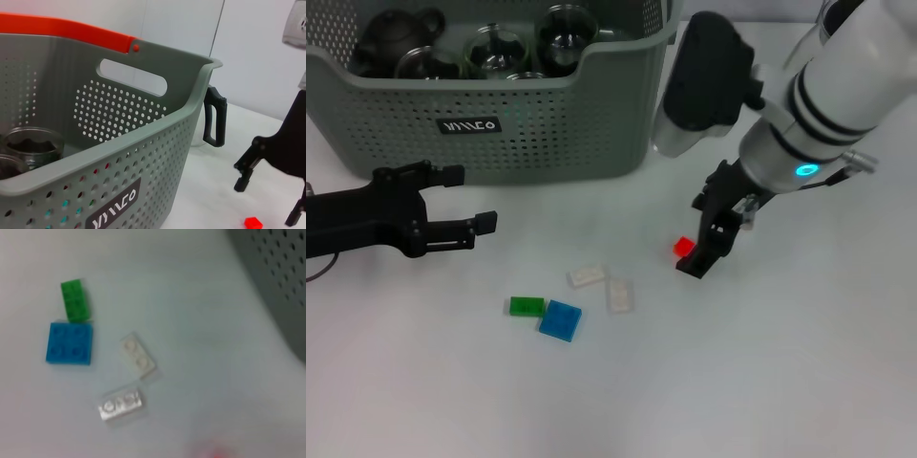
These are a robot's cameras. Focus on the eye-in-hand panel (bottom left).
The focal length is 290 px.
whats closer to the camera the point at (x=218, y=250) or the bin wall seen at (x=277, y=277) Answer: bin wall seen at (x=277, y=277)
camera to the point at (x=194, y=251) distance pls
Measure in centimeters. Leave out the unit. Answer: 25.6
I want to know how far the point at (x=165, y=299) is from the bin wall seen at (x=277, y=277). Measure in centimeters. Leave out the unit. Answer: 8.7
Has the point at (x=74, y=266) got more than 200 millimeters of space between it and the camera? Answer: yes
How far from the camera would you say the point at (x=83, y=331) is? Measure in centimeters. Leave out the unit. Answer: 22.3
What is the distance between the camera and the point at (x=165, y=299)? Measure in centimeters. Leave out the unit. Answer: 24.2
